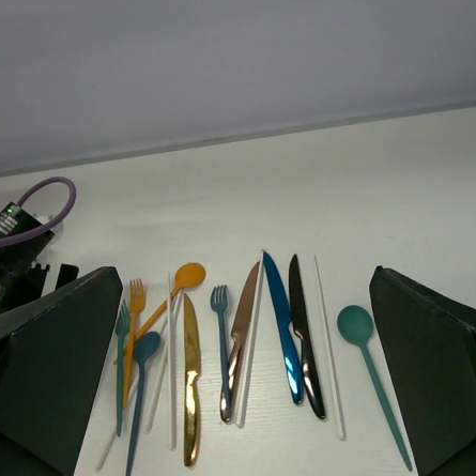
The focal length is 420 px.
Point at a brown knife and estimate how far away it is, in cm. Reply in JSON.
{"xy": [244, 310], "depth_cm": 55.5}
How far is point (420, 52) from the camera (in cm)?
64.7
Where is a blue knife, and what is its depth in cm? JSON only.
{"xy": [282, 312], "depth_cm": 54.0}
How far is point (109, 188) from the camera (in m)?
0.775
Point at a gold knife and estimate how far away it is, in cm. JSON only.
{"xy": [193, 347], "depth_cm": 54.0}
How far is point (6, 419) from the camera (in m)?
0.081
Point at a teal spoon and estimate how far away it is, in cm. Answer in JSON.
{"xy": [354, 321], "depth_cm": 49.8}
